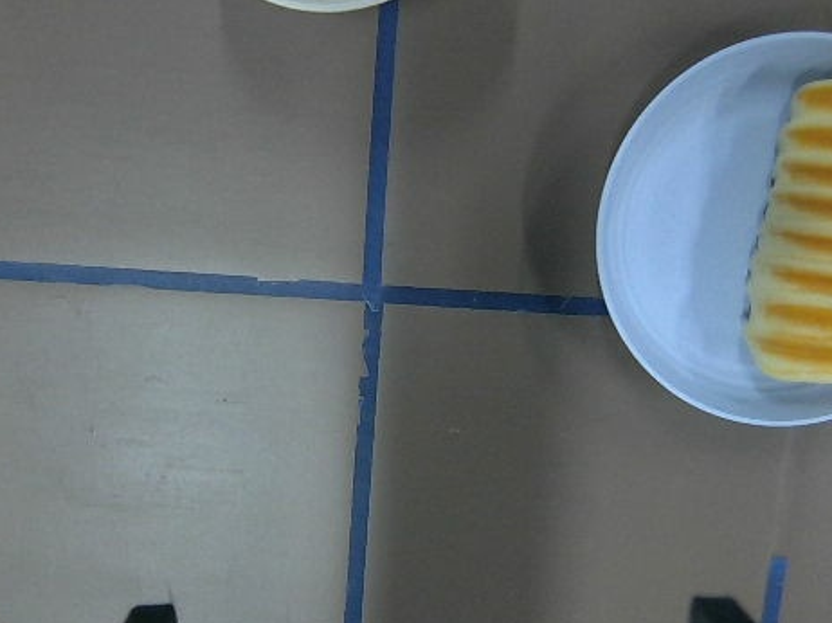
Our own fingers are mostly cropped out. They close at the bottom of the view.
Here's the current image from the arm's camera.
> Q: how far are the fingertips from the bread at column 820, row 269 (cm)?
33.6 centimetres.
